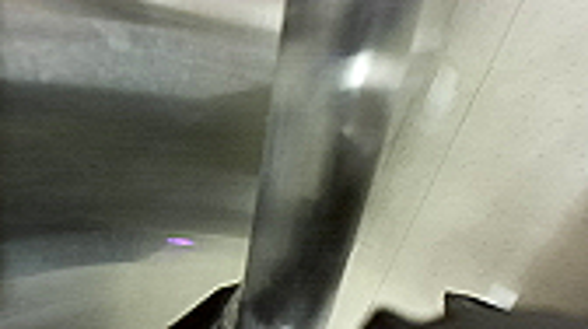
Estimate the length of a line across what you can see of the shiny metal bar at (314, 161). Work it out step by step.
Physical size: about 3.3 cm
Edge pixels: (269, 154), (372, 172)
Size in pixels = sqrt((372 - 269)^2 + (172 - 154)^2) = 105 px
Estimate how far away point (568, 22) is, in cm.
63.5
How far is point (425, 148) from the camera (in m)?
0.800
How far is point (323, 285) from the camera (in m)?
0.110
